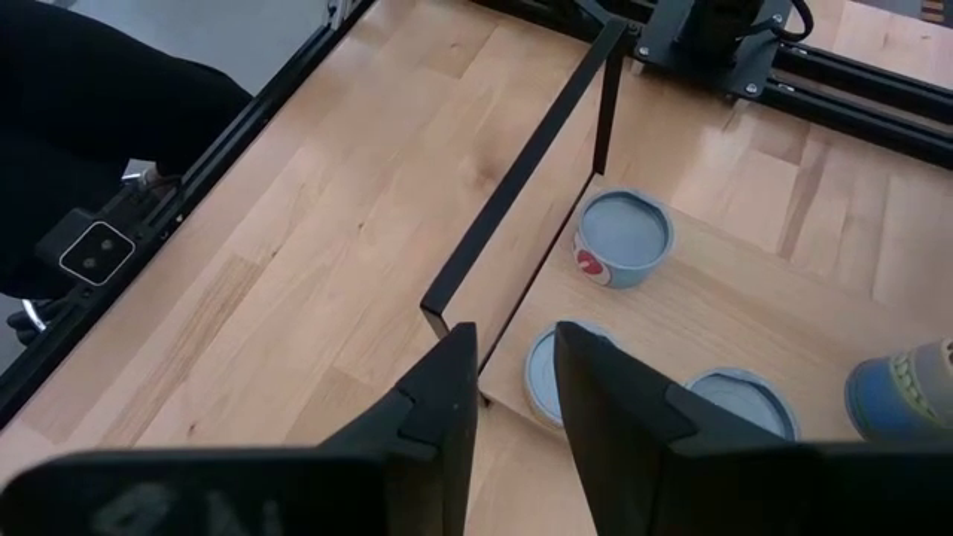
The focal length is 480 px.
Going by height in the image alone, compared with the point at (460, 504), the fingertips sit higher.
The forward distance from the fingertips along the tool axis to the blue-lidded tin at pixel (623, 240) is 22.1 centimeters.
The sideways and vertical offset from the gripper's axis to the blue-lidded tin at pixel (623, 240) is 9.1 centimeters to the right and 4.3 centimeters down.
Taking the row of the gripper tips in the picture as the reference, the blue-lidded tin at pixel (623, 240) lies above it.
